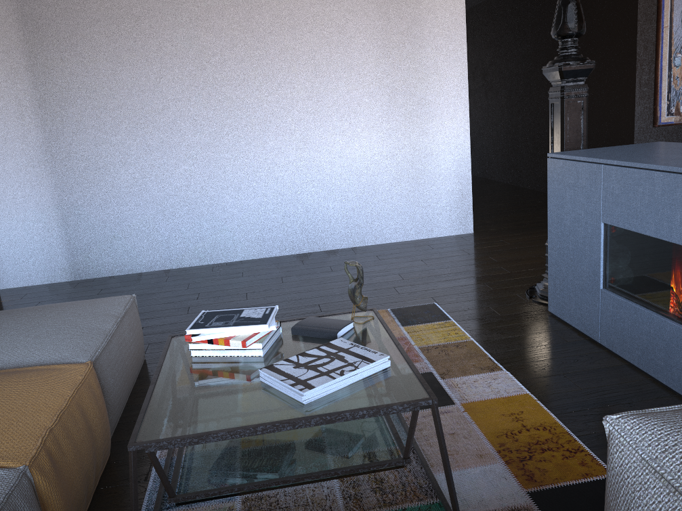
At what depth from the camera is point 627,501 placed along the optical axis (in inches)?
32.2

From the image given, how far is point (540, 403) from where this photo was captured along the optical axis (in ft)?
7.34

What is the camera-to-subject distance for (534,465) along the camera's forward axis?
6.12 ft

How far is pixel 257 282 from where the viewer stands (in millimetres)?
4298

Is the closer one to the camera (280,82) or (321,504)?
(321,504)

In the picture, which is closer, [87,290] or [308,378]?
[308,378]

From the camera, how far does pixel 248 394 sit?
1.63 meters

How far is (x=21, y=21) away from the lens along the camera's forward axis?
14.4 feet

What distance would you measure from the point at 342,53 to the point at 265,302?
7.19 feet

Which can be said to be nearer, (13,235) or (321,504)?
(321,504)

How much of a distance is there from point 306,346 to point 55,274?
362cm

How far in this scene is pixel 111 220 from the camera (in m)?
4.80

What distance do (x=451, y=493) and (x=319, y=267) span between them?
310cm

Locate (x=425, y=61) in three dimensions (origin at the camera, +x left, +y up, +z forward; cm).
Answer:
(-69, 157, 490)

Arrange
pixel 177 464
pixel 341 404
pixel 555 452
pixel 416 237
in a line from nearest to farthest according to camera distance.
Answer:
1. pixel 341 404
2. pixel 177 464
3. pixel 555 452
4. pixel 416 237

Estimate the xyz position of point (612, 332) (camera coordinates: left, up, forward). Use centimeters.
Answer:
(-117, -33, 259)

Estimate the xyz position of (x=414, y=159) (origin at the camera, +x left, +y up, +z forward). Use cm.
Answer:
(-61, 81, 505)

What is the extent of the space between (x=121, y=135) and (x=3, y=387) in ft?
10.5

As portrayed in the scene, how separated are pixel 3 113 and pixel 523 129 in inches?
222

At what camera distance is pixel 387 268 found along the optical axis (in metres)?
4.37

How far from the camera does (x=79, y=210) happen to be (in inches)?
187

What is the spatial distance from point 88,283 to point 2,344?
253 centimetres

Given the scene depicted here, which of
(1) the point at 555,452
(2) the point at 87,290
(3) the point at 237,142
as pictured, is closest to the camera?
(1) the point at 555,452
